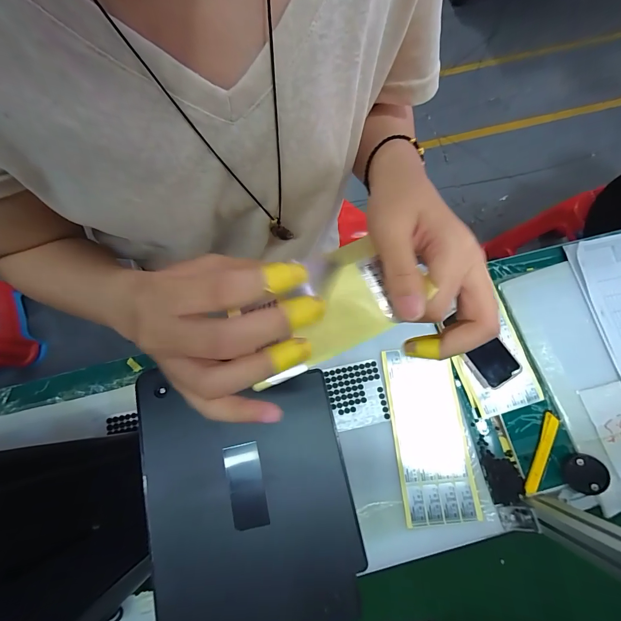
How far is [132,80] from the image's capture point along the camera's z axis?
18.2cm

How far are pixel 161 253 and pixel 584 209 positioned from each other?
121.1 centimetres

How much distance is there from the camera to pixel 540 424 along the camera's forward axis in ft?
1.875

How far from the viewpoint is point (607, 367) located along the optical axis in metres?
0.587

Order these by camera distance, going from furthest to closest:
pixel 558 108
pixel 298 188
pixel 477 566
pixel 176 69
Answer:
pixel 558 108 > pixel 477 566 > pixel 298 188 > pixel 176 69

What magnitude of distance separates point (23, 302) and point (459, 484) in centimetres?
159.3

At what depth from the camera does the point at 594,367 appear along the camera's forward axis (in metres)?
0.591

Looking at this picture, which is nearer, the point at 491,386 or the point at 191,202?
the point at 191,202

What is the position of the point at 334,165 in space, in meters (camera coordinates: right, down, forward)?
(0.019, -0.115, 0.265)

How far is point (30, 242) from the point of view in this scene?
30.4cm

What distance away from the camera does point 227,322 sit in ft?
0.485

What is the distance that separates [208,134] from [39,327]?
1.498 metres

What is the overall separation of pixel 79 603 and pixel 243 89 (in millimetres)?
454

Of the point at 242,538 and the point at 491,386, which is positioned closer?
the point at 242,538

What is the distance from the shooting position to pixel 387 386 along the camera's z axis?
0.589 metres

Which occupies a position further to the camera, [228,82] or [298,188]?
[298,188]

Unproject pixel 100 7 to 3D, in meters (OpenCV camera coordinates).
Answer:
(-0.098, -0.142, 0.156)

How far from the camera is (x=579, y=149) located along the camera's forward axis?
1.622 m

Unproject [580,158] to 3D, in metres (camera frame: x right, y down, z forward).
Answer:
(1.304, -0.735, 1.611)

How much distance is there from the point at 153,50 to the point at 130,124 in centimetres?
4.1

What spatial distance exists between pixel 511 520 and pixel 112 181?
68.5 cm

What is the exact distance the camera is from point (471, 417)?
57.8cm

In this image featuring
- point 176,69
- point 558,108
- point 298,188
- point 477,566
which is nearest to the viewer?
point 176,69
